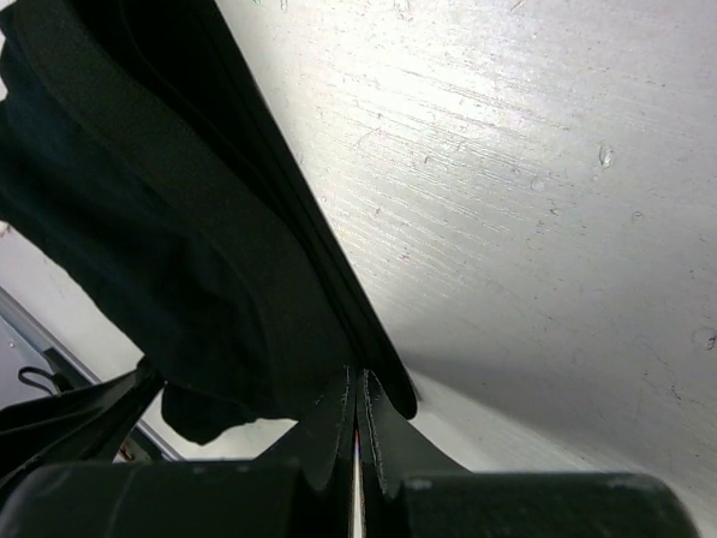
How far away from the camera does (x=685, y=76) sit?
0.250 feet

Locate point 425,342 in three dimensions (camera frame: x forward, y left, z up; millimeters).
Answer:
(145, -21, -23)

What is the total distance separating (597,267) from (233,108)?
0.341ft

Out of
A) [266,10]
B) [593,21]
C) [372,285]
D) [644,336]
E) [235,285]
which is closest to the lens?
[593,21]

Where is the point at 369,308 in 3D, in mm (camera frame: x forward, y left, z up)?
(151, -3, -12)

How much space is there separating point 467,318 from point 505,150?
4.8 centimetres

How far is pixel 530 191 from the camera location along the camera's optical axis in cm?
10.1

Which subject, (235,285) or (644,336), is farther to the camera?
(235,285)

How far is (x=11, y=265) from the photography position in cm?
45.9

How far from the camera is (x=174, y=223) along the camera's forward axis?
170mm

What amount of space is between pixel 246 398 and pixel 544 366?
128 mm

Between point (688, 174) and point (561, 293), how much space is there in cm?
3.6

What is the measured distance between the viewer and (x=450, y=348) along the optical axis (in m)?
0.139

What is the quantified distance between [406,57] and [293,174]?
5.0 cm

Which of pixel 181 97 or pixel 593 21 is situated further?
pixel 181 97

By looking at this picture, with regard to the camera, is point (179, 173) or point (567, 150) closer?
point (567, 150)

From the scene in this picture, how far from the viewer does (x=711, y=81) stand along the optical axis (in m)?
0.074

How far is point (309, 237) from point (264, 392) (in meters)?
0.080

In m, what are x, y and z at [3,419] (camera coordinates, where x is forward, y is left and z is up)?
(0.232, 0.178, -0.075)

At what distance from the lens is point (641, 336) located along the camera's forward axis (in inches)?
3.98

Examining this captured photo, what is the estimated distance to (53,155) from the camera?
18.7cm

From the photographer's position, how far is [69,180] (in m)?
0.192

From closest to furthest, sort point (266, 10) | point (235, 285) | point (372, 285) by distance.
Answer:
point (266, 10) < point (372, 285) < point (235, 285)
